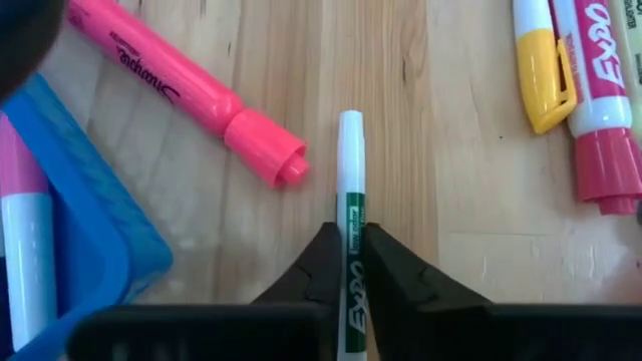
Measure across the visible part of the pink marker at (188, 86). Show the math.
True size ~ 1.5 cm
Edges: (175, 104), (202, 68)
Size in pixels = sqrt((202 - 175)**2 + (104 - 68)**2) = 45 px
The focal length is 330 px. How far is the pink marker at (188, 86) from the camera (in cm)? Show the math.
Depth = focal length * true size / size in pixels = 330 * 1.5 / 45 = 11.0 cm
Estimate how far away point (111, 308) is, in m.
0.035
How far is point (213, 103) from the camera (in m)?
0.108
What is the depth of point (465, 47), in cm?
13.1
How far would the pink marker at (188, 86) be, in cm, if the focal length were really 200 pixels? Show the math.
Depth = focal length * true size / size in pixels = 200 * 1.5 / 45 = 6.7 cm
